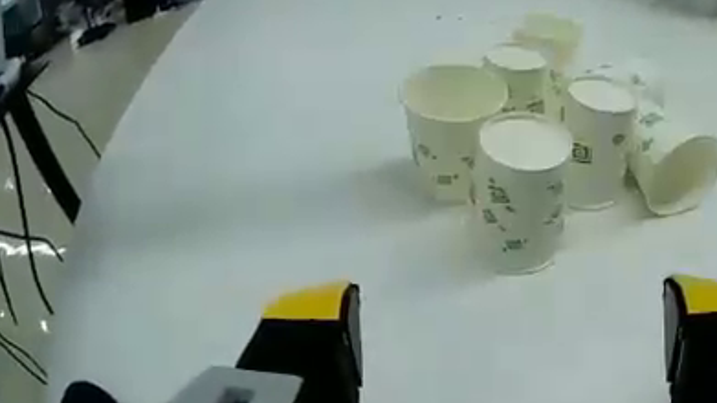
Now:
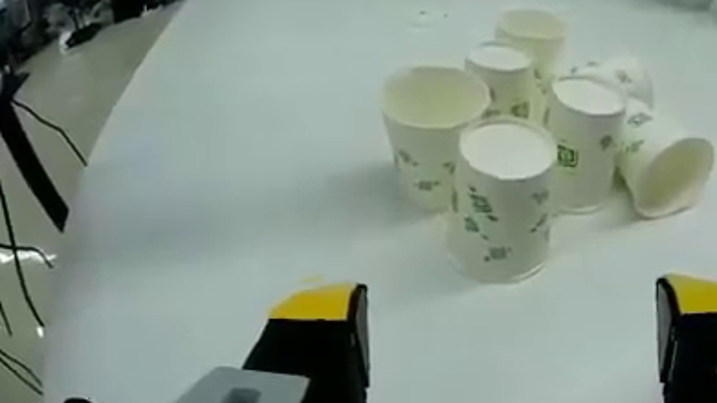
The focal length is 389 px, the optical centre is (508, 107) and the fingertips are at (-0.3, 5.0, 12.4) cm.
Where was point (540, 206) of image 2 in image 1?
[555, 198]
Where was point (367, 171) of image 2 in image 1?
[385, 165]
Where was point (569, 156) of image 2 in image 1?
[583, 153]
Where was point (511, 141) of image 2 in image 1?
[529, 134]
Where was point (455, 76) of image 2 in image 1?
[474, 73]
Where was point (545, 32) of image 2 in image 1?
[560, 34]
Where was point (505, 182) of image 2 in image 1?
[523, 173]
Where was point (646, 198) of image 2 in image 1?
[656, 196]
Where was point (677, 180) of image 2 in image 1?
[687, 178]
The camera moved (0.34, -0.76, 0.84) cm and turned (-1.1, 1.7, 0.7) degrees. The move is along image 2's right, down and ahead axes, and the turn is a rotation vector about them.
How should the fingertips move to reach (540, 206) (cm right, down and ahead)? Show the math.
Match in image 1: (555, 198)
Lens distortion: small
Corrected for the turn = (555, 198) rotated by (1.1, -1.7, -0.7) degrees = (544, 189)
Shift in y = 189 - 206 = -17 px
Pixels from centre = 189 - 107 = 82 px
Depth = (focal length · move down - pixels from centre · move ahead) / shift = (389 · (-0.76) - 82 · 0.84) / (-17) = (-295.64 - 68.88) / (-17) = -364.52 / (-17) = 21.4 cm
Right of the camera = (x - centre x) · depth / focal length = (540 - 508) · 21.4 / 389 = 1.8 cm
Down from the camera = (y - centre y) · depth / focal length = (206 - 107) · 21.4 / 389 = 5.4 cm
From the fingertips = (right, down, depth) - fingertips = (1.8, 5.4, 21.4) - (-0.3, 5.0, 12.4) = (2.1, 0.4, 9.0) cm
Between the fingers? no
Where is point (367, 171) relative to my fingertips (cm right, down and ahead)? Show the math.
Match in image 1: (385, 165)
Lens distortion: too large to triangulate
Estimated depth ≈ 29.9 cm
Right of the camera ≈ -11.4 cm
Down from the camera ≈ 5.2 cm
From the fingertips = (right, down, depth) - fingertips = (-11.4, 5.2, 29.9) - (-0.3, 5.0, 12.4) = (-11.1, 0.2, 17.5) cm
Between the fingers? no
